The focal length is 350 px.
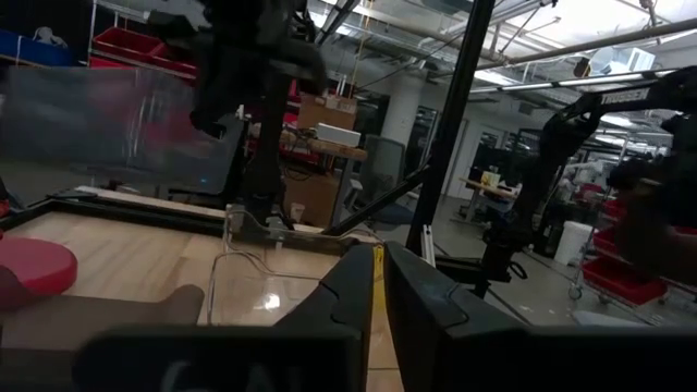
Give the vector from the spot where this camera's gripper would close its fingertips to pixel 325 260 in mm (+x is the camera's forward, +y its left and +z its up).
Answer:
(630, 64, -110)

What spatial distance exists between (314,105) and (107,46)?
7.059 ft

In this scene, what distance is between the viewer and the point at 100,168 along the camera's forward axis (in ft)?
0.912

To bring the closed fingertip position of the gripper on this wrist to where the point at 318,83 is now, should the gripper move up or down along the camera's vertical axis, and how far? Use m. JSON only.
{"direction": "up", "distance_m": 0.127}

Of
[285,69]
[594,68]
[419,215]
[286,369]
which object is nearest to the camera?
[286,369]

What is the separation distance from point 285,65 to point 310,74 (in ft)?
0.083

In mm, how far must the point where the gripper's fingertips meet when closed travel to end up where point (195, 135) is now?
269

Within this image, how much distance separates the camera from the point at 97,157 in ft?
0.907

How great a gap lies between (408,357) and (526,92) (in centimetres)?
597.0

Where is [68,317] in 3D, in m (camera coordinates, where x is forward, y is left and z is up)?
(0.383, 0.311, -0.130)

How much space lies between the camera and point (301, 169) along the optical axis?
2.385 metres

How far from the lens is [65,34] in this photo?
3.365 meters

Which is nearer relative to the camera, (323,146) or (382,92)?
(323,146)

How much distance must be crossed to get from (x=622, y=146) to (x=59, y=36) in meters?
6.418

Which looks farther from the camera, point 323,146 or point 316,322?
point 323,146

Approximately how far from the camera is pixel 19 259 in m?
0.422

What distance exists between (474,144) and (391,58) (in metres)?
1.782

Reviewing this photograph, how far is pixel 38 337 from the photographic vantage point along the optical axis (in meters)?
0.346

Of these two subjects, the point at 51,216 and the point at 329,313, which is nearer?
the point at 329,313

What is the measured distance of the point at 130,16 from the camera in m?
3.706

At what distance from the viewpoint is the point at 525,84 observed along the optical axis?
201.73 inches

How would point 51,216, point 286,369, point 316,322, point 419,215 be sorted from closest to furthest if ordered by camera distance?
1. point 286,369
2. point 316,322
3. point 51,216
4. point 419,215

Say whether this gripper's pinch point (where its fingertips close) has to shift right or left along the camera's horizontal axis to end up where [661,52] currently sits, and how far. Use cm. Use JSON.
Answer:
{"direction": "right", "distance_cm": 352.9}

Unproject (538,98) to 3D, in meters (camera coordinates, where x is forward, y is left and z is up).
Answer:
(5.202, -2.787, 1.497)

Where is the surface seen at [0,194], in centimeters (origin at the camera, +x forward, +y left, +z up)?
(49.9, 50.1, 0.7)

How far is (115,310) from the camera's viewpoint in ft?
1.357

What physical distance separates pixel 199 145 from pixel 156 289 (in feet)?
0.880
